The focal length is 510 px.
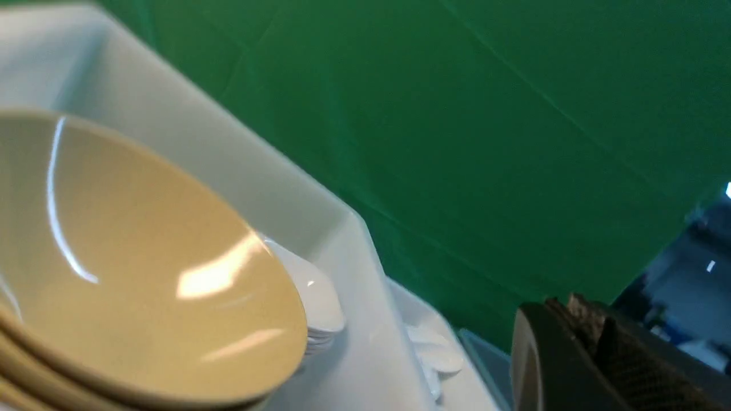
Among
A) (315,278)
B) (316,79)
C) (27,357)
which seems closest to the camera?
(27,357)

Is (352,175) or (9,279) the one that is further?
(352,175)

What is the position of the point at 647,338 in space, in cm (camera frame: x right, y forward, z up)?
(5.3, 9.9, -2.4)

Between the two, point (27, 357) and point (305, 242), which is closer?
point (27, 357)

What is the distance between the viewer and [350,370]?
0.449 m

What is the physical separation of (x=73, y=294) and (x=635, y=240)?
2.527 feet

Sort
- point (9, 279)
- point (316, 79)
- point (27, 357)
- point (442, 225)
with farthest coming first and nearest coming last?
point (442, 225)
point (316, 79)
point (9, 279)
point (27, 357)

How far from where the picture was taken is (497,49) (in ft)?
2.082

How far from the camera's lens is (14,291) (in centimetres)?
29.6

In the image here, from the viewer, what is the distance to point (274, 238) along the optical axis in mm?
656

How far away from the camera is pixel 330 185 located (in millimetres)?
694

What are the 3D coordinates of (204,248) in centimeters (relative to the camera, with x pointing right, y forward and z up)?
(-12.3, 38.7, -2.7)

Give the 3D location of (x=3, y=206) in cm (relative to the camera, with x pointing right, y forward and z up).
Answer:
(-21.3, 30.3, 0.3)

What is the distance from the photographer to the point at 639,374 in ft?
0.291

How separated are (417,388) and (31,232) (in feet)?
0.940

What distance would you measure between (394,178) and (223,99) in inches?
9.57

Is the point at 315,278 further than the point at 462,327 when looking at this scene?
No

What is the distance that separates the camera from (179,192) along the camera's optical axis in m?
0.391

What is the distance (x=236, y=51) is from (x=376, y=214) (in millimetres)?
281

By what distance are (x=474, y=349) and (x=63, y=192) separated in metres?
0.654

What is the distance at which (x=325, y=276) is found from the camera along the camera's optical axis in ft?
1.755

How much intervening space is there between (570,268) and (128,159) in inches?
26.61

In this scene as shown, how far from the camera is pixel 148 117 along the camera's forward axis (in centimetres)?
58.5
